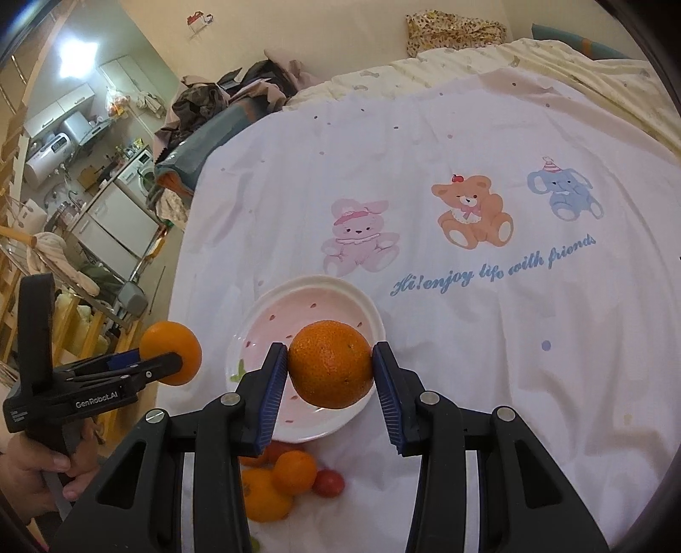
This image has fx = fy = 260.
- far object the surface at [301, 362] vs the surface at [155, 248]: The surface at [155, 248].
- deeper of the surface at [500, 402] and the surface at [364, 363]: The surface at [500, 402].
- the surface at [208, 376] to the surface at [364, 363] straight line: 279 mm.
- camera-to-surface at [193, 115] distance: 655 mm.
